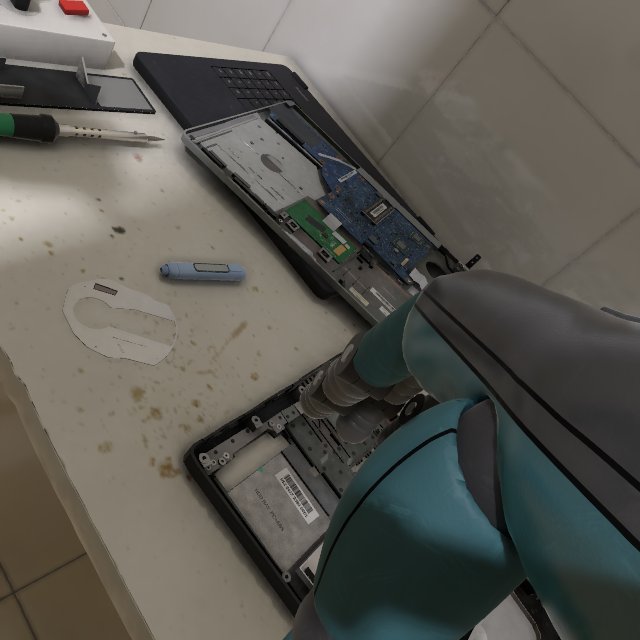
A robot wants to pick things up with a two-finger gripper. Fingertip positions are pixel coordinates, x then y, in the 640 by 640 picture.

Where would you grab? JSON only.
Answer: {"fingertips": [[197, 260], [208, 290]]}

